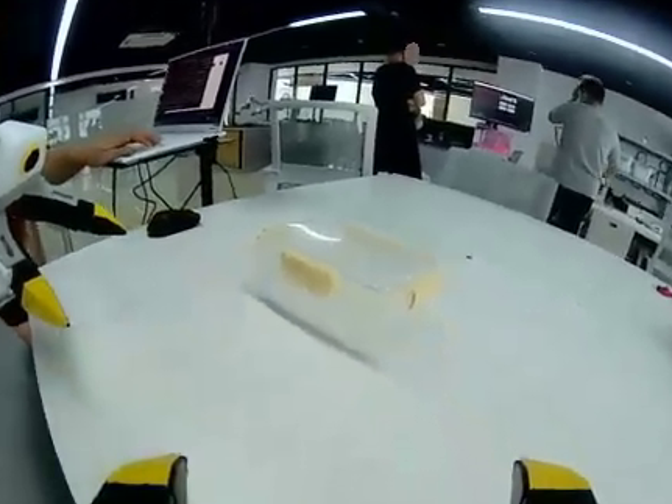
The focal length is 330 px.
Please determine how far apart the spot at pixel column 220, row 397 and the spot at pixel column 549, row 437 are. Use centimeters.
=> 27.4
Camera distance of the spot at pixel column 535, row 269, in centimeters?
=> 52.5
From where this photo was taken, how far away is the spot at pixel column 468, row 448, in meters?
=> 0.194
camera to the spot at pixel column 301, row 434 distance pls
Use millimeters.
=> 202
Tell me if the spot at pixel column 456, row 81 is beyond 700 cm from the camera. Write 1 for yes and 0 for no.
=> 0
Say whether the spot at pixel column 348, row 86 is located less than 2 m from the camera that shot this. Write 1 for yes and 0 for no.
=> 0
